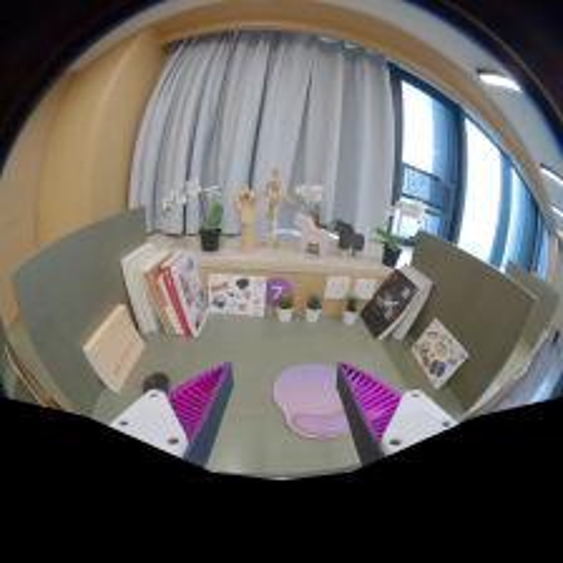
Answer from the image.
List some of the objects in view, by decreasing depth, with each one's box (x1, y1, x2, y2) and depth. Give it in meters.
- black horse figurine: [334, 219, 364, 251]; 0.835 m
- white orchid plant: [294, 183, 332, 229]; 0.829 m
- wooden mannequin figure: [264, 166, 294, 244]; 0.825 m
- white horse figurine: [294, 214, 329, 256]; 0.823 m
- small potted plant: [374, 229, 402, 266]; 0.811 m
- small potted plant: [342, 294, 359, 324]; 0.808 m
- small potted plant: [307, 294, 322, 322]; 0.796 m
- colorful sticker card: [209, 274, 266, 317]; 0.795 m
- small potted plant: [276, 294, 294, 322]; 0.792 m
- black book: [362, 269, 420, 339]; 0.745 m
- wooden mannequin figure: [234, 186, 261, 254]; 0.730 m
- white orchid plant: [374, 199, 427, 251]; 0.706 m
- white orchid plant: [161, 178, 224, 231]; 0.647 m
- red and white book: [161, 251, 194, 337]; 0.644 m
- red and white book: [168, 251, 209, 337]; 0.639 m
- beige book: [141, 249, 176, 334]; 0.574 m
- colorful sticker card: [412, 319, 467, 387]; 0.567 m
- purple mouse pad: [274, 364, 349, 437]; 0.479 m
- beige book: [83, 304, 146, 392]; 0.454 m
- black computer mouse: [143, 372, 168, 392]; 0.447 m

